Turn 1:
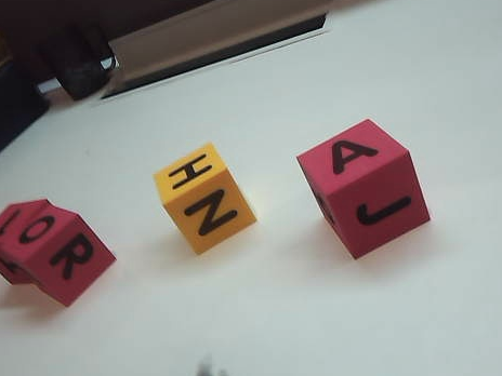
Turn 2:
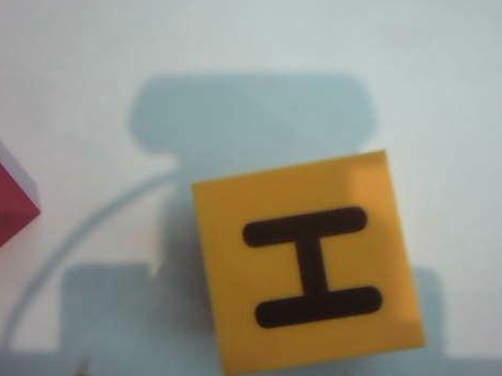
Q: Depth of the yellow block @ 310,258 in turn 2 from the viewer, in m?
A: 0.12
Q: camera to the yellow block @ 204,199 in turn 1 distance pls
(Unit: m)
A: 0.33
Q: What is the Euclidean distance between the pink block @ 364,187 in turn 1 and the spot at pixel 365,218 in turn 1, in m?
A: 0.02
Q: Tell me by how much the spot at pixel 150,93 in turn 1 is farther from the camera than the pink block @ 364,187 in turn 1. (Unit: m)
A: 0.44
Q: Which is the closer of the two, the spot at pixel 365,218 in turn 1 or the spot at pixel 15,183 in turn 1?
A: spot at pixel 365,218 in turn 1
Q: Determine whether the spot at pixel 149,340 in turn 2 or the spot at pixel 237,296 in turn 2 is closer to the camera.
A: spot at pixel 237,296 in turn 2
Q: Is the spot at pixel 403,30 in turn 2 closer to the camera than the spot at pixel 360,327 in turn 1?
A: Yes
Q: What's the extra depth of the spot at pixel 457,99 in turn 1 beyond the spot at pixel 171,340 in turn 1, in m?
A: 0.07
